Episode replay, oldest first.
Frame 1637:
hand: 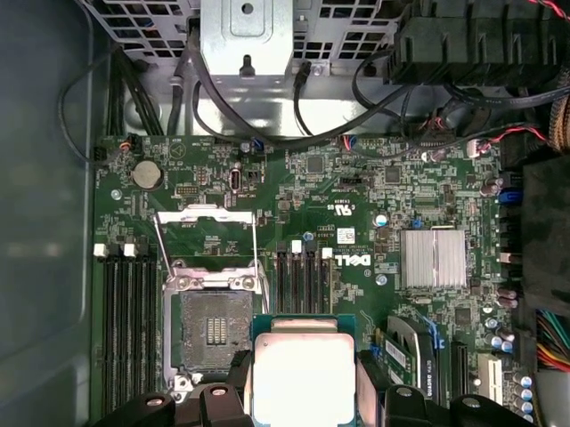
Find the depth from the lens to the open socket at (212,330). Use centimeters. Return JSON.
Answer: {"result_cm": 25.5}
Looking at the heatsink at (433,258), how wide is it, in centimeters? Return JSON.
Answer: {"result_cm": 4.6}
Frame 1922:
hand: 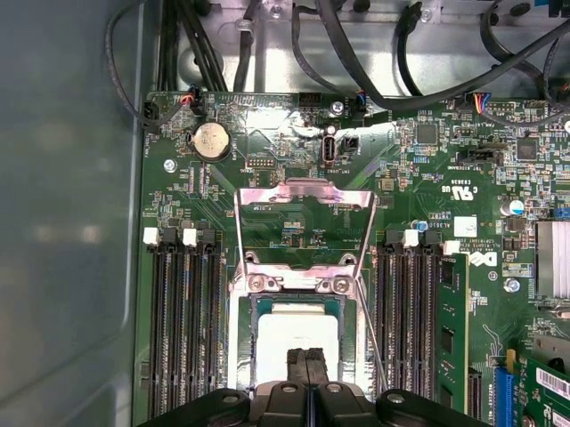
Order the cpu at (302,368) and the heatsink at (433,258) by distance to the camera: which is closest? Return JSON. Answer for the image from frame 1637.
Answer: {"result": "cpu"}
